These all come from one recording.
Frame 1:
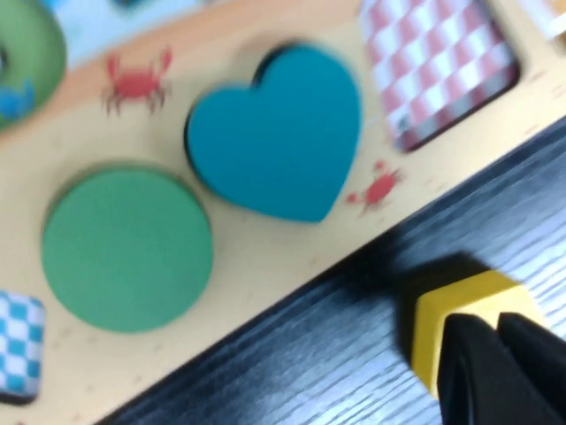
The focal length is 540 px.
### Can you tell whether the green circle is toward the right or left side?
left

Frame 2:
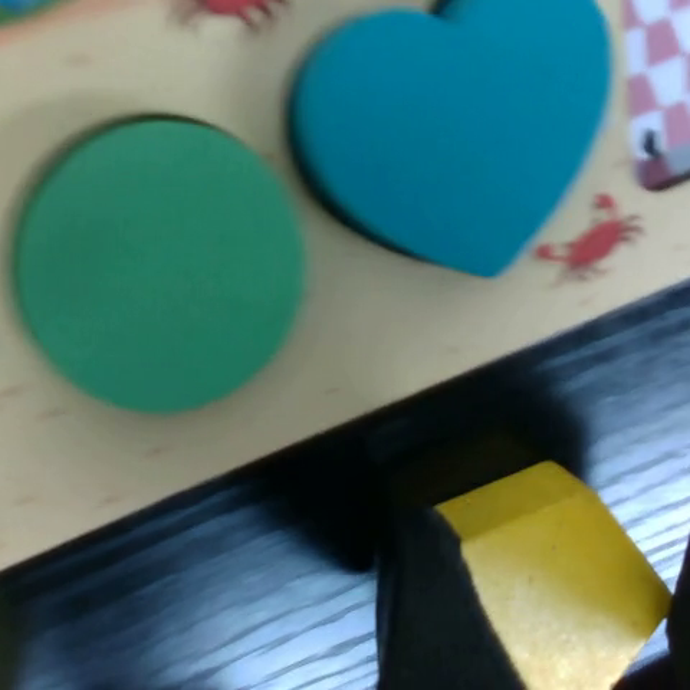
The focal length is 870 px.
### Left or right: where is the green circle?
left

